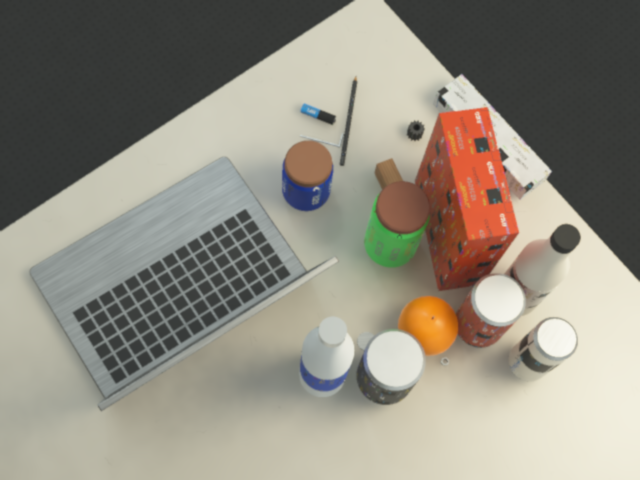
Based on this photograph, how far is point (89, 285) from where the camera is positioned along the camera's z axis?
122.7 centimetres

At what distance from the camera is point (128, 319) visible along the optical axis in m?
1.22

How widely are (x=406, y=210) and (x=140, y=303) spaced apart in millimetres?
366

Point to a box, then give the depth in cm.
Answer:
(510, 146), 129.4 cm

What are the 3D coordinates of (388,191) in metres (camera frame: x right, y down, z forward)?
(0.083, -0.059, 1.151)

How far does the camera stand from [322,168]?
1.21 metres

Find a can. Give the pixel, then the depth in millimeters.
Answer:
(390, 366), 1110 millimeters

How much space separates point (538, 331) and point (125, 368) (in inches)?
20.15

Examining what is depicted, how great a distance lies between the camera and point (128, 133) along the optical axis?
2.33m

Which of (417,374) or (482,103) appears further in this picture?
(482,103)

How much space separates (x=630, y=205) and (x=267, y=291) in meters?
1.39

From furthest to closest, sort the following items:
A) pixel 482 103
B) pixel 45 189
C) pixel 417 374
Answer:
pixel 45 189, pixel 482 103, pixel 417 374

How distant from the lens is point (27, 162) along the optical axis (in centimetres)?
229.5

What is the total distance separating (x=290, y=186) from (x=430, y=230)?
19.6 cm

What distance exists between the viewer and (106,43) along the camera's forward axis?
2414 millimetres

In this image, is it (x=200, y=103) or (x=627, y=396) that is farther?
(x=200, y=103)

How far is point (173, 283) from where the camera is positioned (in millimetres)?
1233

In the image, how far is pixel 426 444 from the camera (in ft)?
3.91

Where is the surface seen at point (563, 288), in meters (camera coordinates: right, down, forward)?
(0.327, 0.065, 1.268)
